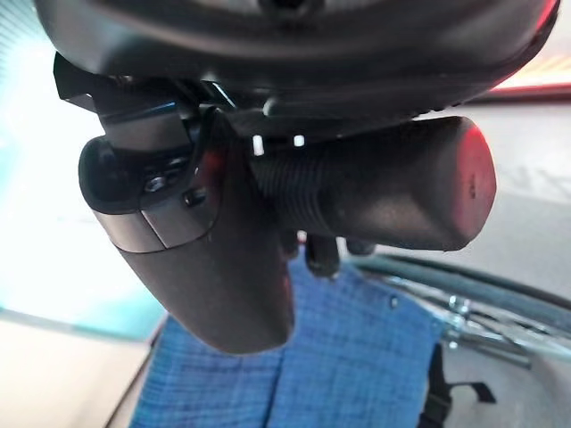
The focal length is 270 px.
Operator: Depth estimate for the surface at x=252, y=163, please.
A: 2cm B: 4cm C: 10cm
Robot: C
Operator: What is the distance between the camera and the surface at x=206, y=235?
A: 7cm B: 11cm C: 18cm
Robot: A
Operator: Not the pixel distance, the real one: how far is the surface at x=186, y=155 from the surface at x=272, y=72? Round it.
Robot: 3cm
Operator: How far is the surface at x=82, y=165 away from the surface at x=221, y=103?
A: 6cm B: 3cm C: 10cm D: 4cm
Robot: D
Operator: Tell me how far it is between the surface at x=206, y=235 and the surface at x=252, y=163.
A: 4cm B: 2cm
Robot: A
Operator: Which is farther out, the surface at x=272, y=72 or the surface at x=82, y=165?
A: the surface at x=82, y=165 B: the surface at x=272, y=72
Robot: A
